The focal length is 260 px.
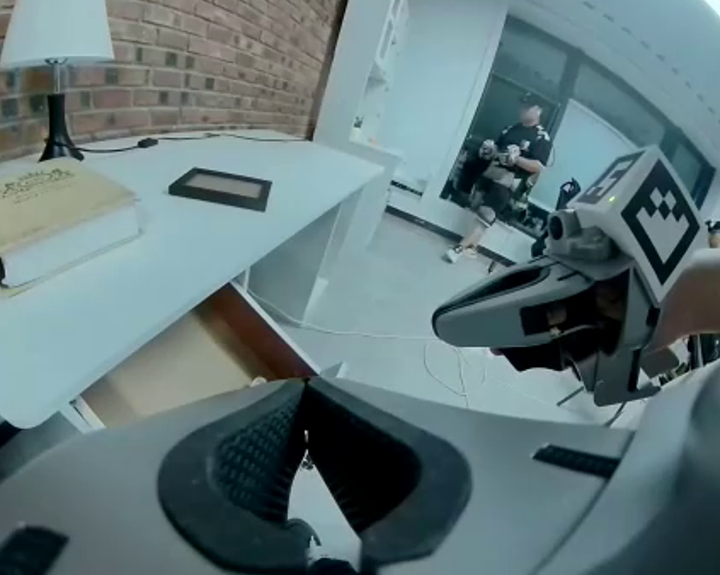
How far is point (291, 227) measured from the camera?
0.348 meters

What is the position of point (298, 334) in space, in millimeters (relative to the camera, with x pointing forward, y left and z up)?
(1119, 266, -213)

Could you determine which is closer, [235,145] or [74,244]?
[74,244]

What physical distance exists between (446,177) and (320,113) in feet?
5.538

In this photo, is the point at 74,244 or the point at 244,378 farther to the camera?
the point at 244,378

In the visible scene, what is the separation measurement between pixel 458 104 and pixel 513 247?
166.2 centimetres

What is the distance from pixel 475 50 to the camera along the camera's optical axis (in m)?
1.921

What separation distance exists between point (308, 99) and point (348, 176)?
1078 millimetres

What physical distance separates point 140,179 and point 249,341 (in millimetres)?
354

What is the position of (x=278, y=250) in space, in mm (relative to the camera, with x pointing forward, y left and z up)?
(971, 320, 144)

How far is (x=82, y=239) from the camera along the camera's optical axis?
0.140 metres

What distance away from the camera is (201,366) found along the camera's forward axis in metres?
0.381

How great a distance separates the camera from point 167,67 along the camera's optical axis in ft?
1.419

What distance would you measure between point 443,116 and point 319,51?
162.4cm

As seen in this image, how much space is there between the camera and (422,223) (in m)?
2.922

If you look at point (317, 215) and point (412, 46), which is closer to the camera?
point (317, 215)

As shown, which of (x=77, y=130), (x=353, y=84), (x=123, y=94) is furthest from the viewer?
(x=353, y=84)

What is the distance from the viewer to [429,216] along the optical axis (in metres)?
2.881

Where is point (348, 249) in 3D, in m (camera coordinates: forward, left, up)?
(1.884, 0.083, 0.281)

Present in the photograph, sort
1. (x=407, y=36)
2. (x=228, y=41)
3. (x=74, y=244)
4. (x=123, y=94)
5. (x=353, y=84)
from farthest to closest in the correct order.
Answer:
(x=407, y=36)
(x=353, y=84)
(x=228, y=41)
(x=123, y=94)
(x=74, y=244)

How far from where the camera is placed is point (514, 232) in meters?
2.810

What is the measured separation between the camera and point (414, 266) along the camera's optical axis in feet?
6.809

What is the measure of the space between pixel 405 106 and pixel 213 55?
2.250 meters
